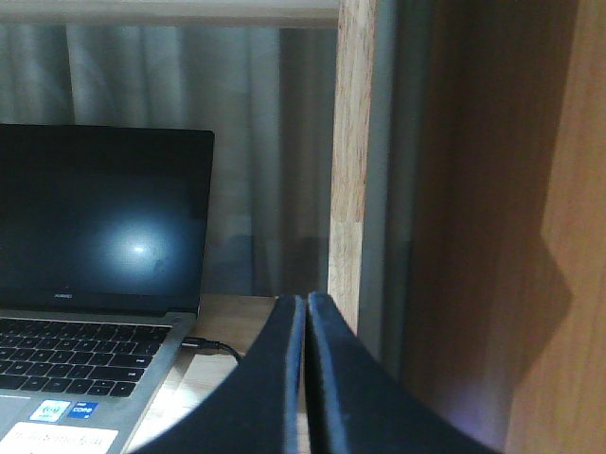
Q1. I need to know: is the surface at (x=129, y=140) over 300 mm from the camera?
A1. Yes

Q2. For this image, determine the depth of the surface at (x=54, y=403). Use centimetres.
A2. 38 cm.

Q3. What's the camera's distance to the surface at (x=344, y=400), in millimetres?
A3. Roughly 73 mm.

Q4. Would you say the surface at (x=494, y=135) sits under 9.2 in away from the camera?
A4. No

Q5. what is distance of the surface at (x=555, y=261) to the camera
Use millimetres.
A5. Depth: 365 mm.

